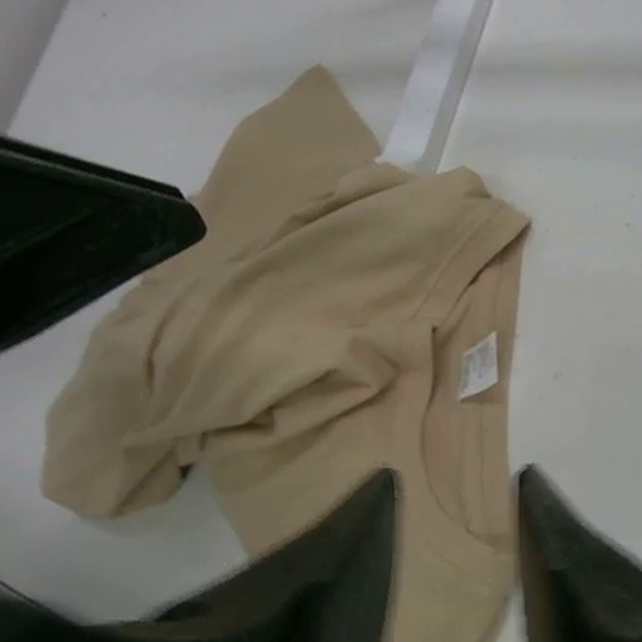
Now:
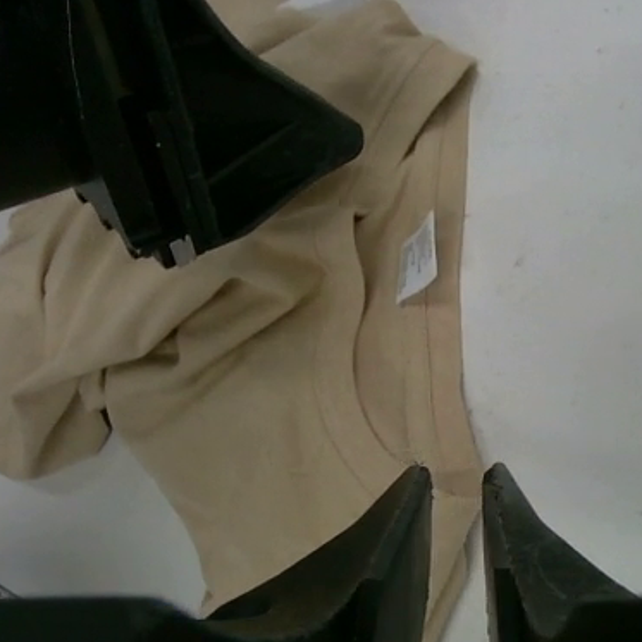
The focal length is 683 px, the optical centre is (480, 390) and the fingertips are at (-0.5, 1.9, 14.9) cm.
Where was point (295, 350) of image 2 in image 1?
[373, 429]
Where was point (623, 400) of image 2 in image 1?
[634, 488]
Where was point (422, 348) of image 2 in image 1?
[476, 435]
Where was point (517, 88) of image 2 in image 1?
[560, 243]
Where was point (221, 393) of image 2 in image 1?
[308, 458]
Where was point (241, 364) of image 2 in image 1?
[325, 437]
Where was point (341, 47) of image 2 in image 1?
[431, 202]
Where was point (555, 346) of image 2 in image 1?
[583, 443]
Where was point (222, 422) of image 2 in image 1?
[306, 483]
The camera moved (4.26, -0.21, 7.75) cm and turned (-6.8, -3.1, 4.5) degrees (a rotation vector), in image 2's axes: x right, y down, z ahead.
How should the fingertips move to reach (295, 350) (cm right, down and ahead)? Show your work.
Match in image 1: (373, 429)
Lens distortion: small
Without the rotation = (373, 429) rotated by (6.8, 3.1, -4.5) degrees = (411, 355)
Shift in x = 411 - 295 = 116 px
Pixels from centre = 411 - 480 = -69 px
Depth = (focal length · move right - pixels from centre · move ahead) / shift = (683 · 4.26 - (-69) · 7.75) / 116 = (2909.58 - (-534.75)) / 116 = 3444.33 / 116 = 29.7 cm
Right of the camera = (x - centre x) · depth / focal length = (295 - 480) · 29.7 / 683 = -8.0 cm
Down from the camera = (y - centre y) · depth / focal length = (350 - 390) · 29.7 / 683 = -1.7 cm
From the fingertips = (right, down, depth) - fingertips = (-8.0, -1.7, 29.7) - (-0.5, 1.9, 14.9) = (-7.5, -3.6, 14.8) cm
Between the fingers? no
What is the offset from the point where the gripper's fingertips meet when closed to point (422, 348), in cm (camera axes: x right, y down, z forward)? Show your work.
Match in image 1: (476, 435)
Lens distortion: small
Without the rotation = (476, 435) rotated by (6.8, 3.1, -4.5) degrees = (513, 353)
Shift in x = 513 - 422 = 91 px
Pixels from centre = 513 - 480 = 33 px
Depth = (focal length · move right - pixels from centre · move ahead) / shift = (683 · 4.26 - 33 · 7.75) / 91 = (2909.58 - 255.75) / 91 = 2653.83 / 91 = 29.2 cm
Right of the camera = (x - centre x) · depth / focal length = (422 - 480) · 29.2 / 683 = -2.5 cm
Down from the camera = (y - centre y) · depth / focal length = (348 - 390) · 29.2 / 683 = -1.8 cm
From the fingertips = (right, down, depth) - fingertips = (-2.5, -1.8, 29.2) - (-0.5, 1.9, 14.9) = (-2.0, -3.7, 14.3) cm
Between the fingers? no
